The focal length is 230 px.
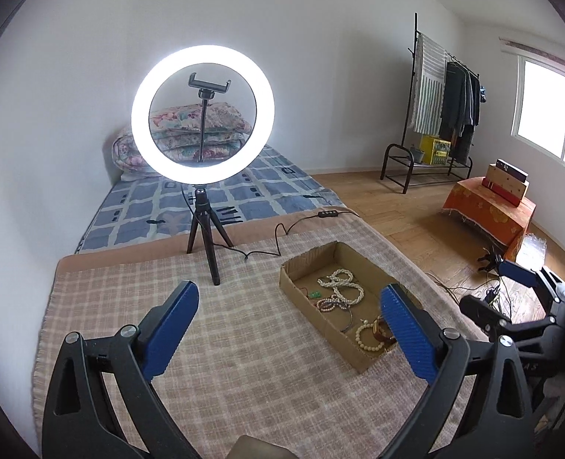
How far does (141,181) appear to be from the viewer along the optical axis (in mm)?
972

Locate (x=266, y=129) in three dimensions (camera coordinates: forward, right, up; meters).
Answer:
(0.386, -0.029, 0.181)

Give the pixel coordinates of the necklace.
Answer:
[342, 288]

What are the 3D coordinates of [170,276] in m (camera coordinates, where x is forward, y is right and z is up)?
(0.474, -0.258, -0.109)

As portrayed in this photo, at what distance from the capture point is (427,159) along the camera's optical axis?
1827mm

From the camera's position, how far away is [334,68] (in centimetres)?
146.0

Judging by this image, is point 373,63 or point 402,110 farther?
point 402,110

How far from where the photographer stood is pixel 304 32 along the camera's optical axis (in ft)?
3.99

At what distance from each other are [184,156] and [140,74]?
767 mm

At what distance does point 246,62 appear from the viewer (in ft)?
0.97

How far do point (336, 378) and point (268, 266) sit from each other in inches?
11.69

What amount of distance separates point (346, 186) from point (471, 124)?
4.933 ft

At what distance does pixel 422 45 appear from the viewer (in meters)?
1.16

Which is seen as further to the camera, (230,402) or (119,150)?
(119,150)

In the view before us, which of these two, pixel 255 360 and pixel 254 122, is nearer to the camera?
pixel 255 360

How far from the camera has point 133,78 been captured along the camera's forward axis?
1.00 metres

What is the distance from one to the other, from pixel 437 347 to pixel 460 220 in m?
1.89

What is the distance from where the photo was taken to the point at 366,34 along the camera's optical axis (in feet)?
4.34
